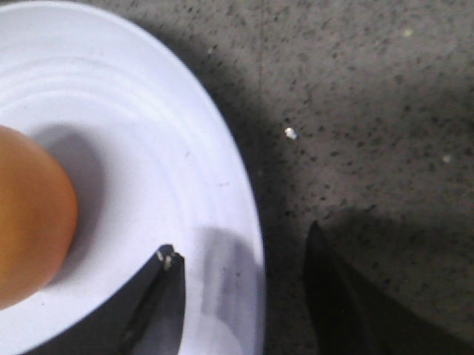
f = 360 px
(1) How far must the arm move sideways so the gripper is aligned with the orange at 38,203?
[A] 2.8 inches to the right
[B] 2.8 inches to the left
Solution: B
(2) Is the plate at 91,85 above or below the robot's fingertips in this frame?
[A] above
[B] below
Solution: A
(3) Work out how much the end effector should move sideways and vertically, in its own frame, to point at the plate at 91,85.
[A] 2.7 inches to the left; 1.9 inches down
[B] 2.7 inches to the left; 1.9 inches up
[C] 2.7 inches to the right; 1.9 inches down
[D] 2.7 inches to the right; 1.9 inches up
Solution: B
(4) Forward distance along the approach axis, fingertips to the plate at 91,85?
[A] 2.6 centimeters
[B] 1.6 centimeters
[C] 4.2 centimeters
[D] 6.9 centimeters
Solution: D
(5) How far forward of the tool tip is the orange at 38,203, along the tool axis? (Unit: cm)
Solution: 1.7 centimeters
